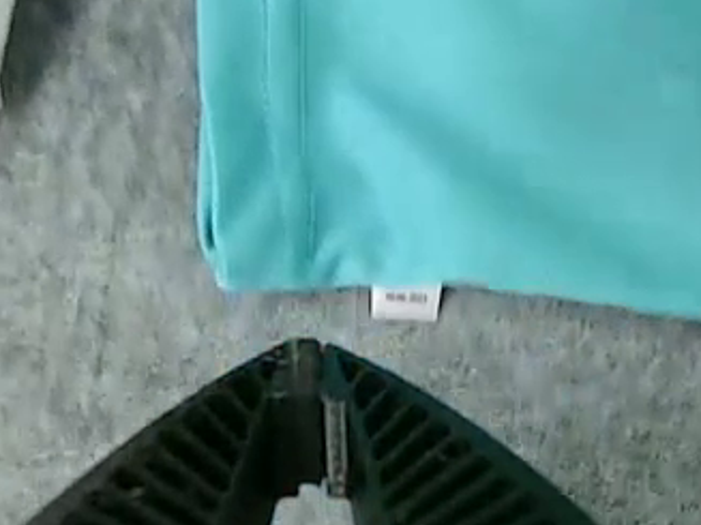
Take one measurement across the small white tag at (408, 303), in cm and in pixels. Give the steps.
Physical size ≈ 1.5 cm
Endpoints: (369, 303), (440, 303)
Size in pixels = 440 - 369 = 71 px
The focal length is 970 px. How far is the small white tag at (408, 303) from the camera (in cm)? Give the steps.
Distance from the camera = focal length · physical size / size in pixels = 970 · 1.5 / 71 = 20.5 cm
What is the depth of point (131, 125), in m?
0.194
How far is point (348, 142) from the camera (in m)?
0.194
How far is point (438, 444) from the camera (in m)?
0.107
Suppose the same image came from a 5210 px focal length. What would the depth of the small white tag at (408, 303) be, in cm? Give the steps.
Distance from the camera = focal length · physical size / size in pixels = 5210 · 1.5 / 71 = 110.1 cm
